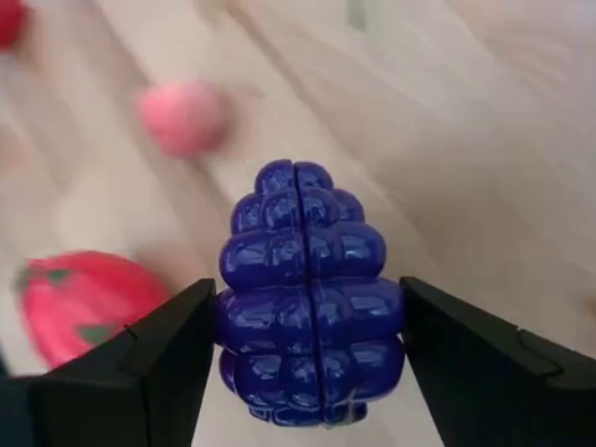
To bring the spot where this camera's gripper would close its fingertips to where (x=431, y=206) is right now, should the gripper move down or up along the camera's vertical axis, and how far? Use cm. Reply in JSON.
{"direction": "up", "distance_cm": 2.4}

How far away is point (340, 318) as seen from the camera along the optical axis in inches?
3.34

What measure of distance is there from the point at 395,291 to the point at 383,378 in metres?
0.02

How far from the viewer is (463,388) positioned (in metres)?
0.08

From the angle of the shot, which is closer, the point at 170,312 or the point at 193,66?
the point at 170,312

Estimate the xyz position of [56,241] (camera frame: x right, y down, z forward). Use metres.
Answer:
(-0.124, 0.009, 0.197)

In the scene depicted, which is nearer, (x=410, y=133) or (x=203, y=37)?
(x=410, y=133)

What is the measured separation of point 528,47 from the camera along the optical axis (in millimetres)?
114

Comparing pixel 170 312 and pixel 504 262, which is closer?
pixel 170 312

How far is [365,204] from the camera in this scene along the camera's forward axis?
0.445 feet

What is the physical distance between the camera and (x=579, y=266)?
0.12 metres

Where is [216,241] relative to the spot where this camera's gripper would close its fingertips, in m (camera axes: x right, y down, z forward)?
(-0.035, -0.012, 0.050)

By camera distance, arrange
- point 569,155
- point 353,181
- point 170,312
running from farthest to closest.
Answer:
point 353,181 > point 569,155 > point 170,312

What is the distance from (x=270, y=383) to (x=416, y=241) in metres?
0.07

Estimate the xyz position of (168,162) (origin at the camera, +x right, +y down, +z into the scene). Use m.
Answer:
(-0.054, -0.026, 0.165)

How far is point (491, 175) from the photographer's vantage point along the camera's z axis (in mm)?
121

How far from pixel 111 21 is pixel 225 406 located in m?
0.17

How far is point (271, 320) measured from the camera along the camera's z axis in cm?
8.5

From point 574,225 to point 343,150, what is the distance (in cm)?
6.8

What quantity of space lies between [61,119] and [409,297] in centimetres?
18.2

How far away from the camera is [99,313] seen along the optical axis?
13.1 cm

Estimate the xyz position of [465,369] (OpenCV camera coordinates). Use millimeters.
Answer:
(31, 27, 77)

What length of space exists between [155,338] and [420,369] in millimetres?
60

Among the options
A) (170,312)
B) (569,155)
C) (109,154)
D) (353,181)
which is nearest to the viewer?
(170,312)

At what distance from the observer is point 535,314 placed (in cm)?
12.0

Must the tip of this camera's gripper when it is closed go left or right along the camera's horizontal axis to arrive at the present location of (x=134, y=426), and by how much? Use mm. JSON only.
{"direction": "left", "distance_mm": 25}

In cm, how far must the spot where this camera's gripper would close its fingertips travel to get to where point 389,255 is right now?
3.8
